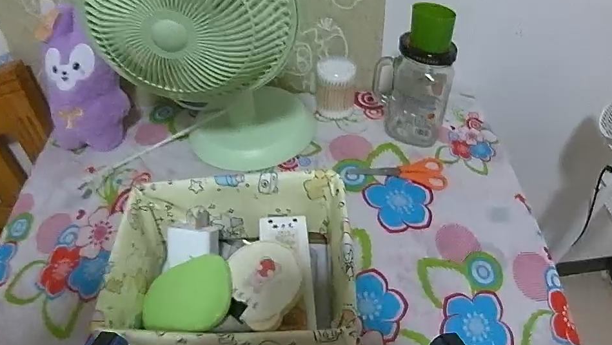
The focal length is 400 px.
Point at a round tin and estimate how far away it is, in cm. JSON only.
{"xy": [265, 278], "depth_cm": 32.2}
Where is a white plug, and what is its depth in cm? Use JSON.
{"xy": [189, 247], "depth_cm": 36.7}
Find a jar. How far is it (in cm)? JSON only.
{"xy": [420, 103], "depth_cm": 45.2}
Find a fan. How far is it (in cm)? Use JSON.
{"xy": [191, 13], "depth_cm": 29.1}
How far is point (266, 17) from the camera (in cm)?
30.8
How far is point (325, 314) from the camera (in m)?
0.367
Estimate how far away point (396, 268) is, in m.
0.399
